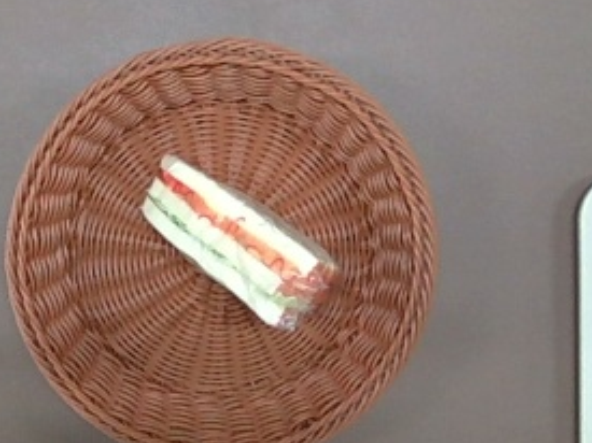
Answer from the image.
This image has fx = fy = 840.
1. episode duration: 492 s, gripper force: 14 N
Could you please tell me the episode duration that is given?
492 s
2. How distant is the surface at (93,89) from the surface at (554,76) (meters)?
0.333 m
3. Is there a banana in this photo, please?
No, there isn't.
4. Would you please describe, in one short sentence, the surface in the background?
The background is a plain, greyish-brown surface.
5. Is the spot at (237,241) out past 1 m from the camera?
no
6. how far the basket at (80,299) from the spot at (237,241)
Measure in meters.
0.149 m
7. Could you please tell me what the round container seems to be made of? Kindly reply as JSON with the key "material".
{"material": "wicker"}
